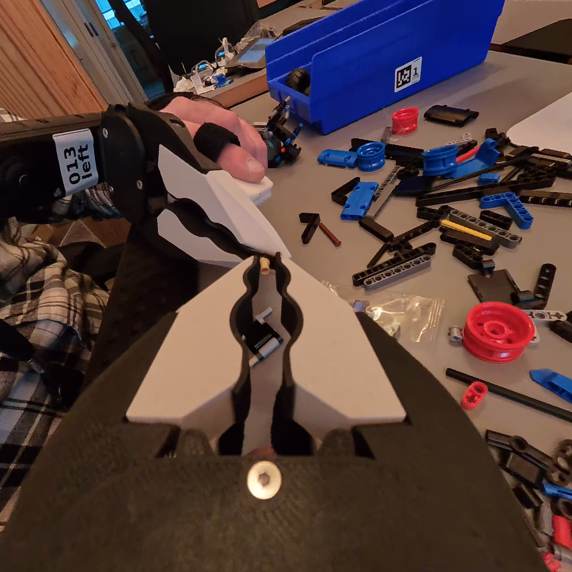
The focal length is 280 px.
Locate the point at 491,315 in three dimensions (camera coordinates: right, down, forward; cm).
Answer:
(12.5, 1.8, 18.1)

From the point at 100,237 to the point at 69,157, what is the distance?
670 millimetres

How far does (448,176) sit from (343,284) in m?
0.164

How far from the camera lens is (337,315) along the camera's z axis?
0.095 m

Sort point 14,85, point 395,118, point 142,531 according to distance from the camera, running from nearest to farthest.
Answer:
point 142,531 < point 395,118 < point 14,85

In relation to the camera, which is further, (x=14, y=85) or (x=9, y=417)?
(x=14, y=85)

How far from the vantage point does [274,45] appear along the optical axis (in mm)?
495

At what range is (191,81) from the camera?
80.0 centimetres

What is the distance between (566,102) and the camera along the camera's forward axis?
12.48 inches

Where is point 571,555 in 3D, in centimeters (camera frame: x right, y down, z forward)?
(11.3, 10.7, 12.0)

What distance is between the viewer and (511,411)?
0.521ft

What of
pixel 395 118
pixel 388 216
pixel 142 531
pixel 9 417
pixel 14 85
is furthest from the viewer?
pixel 14 85

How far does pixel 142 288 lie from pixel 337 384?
0.261 meters

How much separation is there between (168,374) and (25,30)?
749 millimetres

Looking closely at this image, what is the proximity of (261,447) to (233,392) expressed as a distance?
0.430ft

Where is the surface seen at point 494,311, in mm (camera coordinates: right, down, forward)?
(126, 16, 181)

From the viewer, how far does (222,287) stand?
0.104 m

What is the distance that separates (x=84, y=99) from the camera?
1.913 feet

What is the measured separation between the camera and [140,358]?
74mm

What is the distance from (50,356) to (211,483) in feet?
0.798

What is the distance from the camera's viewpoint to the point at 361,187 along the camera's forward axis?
12.29 inches
